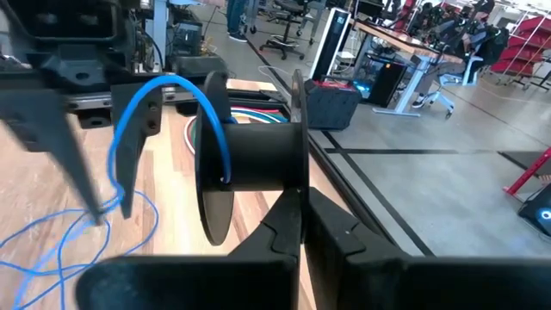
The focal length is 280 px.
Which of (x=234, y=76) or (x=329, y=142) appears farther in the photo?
(x=234, y=76)

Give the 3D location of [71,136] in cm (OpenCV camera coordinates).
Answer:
(-11.8, -0.9, 15.9)

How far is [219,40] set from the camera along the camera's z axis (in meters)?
3.782

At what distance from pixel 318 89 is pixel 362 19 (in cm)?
194.9

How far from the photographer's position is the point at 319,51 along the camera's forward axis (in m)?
2.325

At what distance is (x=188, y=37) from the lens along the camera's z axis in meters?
2.289

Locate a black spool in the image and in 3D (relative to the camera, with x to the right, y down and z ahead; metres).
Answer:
(257, 159), at (-0.008, 0.003, 0.121)

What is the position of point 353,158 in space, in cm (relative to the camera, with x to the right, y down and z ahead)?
(60.2, 4.9, 213.4)

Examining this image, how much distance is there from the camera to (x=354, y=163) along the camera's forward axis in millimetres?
2090

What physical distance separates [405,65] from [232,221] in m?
3.194

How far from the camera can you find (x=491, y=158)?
9.163 ft

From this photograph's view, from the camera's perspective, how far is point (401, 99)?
3194 millimetres

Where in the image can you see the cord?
(162,80)

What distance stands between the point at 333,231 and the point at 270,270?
3.8cm

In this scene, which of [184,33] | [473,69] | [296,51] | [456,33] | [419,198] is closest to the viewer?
[419,198]

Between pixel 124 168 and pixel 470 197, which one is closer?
pixel 124 168

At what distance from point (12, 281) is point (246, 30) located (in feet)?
15.249

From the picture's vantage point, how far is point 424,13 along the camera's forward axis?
3.109 m

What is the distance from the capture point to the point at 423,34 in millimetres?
3084
